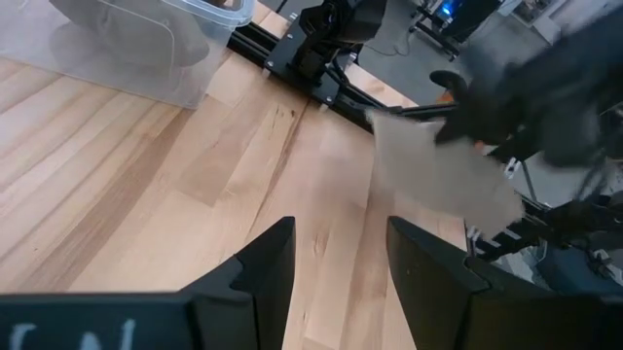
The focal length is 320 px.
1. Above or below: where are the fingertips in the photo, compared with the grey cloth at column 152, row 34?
Below.
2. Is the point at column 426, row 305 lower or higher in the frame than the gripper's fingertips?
Lower.
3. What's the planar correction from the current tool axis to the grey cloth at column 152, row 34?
6.7 in left, 3.3 in up.
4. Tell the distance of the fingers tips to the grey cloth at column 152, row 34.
12.0 in.
